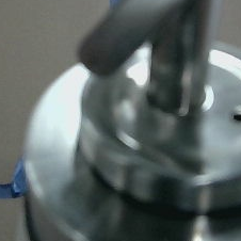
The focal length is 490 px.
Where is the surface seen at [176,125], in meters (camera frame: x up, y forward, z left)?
(-0.001, 0.133, -0.015)

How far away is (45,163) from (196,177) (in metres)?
0.04

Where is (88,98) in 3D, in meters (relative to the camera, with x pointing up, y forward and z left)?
(0.006, 0.140, 0.009)

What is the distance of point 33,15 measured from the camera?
42.0 centimetres

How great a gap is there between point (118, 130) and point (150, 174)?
0.051ft

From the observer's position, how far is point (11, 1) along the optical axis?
0.43 m

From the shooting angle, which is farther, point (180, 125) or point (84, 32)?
point (84, 32)

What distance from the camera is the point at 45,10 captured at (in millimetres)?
425

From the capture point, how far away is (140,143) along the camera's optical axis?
5.08 inches

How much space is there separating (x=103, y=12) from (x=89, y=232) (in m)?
0.32

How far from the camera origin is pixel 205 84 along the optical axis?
13.6 cm

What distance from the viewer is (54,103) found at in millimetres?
154

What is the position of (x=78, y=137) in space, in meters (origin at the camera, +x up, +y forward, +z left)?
(-0.005, 0.143, 0.012)

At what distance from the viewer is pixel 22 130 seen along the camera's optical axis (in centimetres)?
32.3

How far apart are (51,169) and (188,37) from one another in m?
0.05

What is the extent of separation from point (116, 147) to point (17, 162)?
0.19m

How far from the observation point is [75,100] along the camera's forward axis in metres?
0.15

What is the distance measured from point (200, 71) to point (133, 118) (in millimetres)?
22

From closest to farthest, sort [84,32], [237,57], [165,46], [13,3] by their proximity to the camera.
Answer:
[165,46], [237,57], [84,32], [13,3]

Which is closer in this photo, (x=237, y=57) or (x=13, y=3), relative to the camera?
(x=237, y=57)

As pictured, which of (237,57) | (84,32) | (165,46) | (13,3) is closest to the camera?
(165,46)

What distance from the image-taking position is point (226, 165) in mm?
124

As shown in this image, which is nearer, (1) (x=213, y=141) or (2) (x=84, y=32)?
(1) (x=213, y=141)
